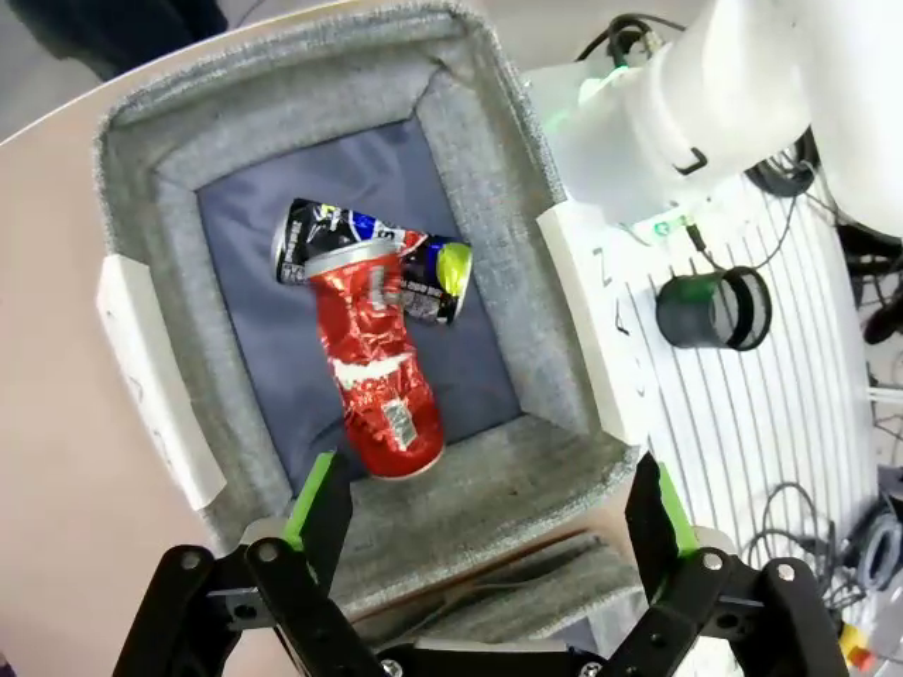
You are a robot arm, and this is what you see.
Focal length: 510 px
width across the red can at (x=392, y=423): 4.5cm.
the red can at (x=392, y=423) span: 12.9cm.
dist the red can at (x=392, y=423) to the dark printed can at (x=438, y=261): 9.3cm.
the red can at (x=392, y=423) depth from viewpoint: 27.2cm.
